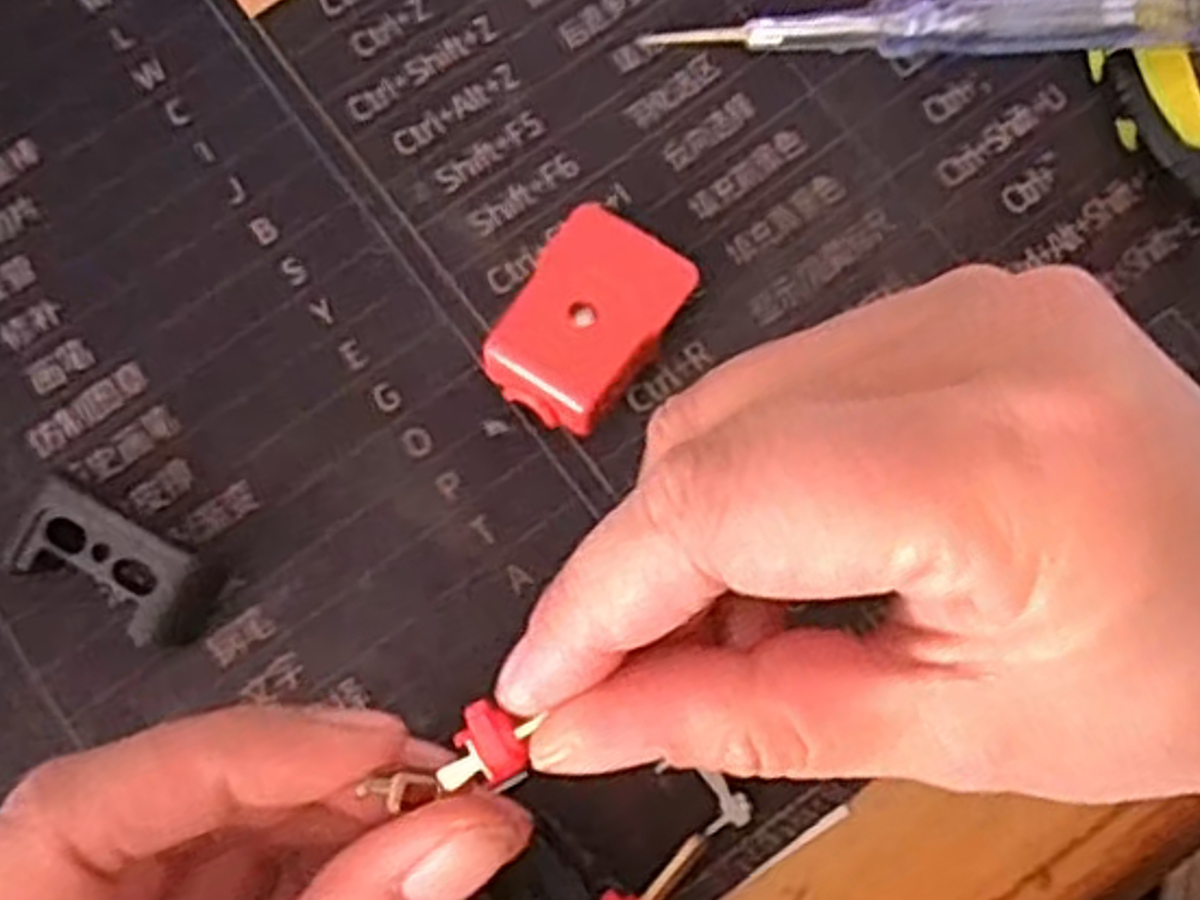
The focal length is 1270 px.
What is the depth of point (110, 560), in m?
0.240
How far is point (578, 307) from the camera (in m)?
0.247
